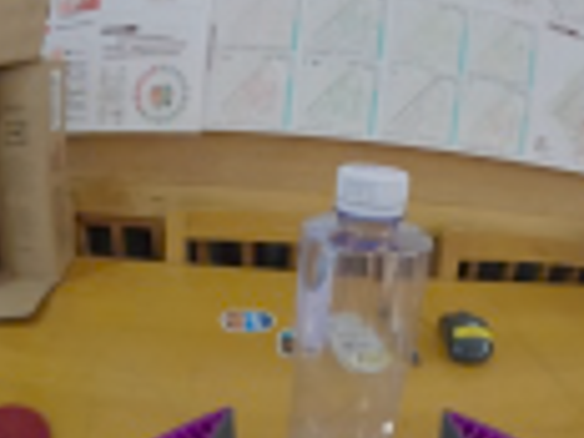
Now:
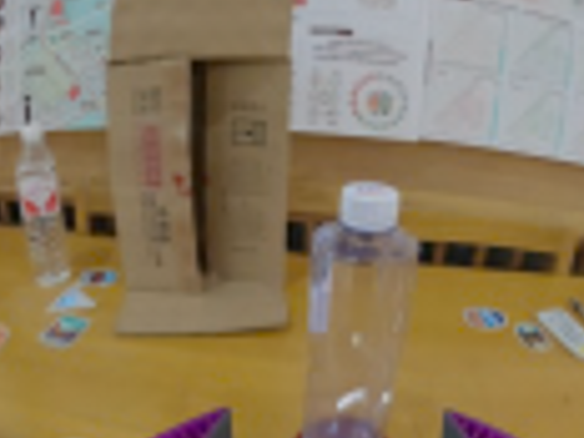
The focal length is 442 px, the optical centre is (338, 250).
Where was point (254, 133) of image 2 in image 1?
[20, 133]
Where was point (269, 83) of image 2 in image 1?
[28, 85]
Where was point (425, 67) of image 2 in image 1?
[208, 54]
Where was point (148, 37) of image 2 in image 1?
out of view
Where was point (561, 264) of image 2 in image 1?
hidden
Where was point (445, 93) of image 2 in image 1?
[230, 78]
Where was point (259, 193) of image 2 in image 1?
[26, 191]
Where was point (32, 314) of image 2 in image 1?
out of view
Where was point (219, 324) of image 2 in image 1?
out of view
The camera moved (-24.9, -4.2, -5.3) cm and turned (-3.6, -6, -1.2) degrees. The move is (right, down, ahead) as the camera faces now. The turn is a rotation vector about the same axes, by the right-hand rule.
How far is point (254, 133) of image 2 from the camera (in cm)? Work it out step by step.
Same point in image 1: (20, 133)
Lens distortion: too large to triangulate
Depth by eye ~ 51.3 cm
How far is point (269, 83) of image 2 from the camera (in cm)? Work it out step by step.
Same point in image 1: (28, 85)
Lens distortion: too large to triangulate
Depth by eye ~ 48.6 cm
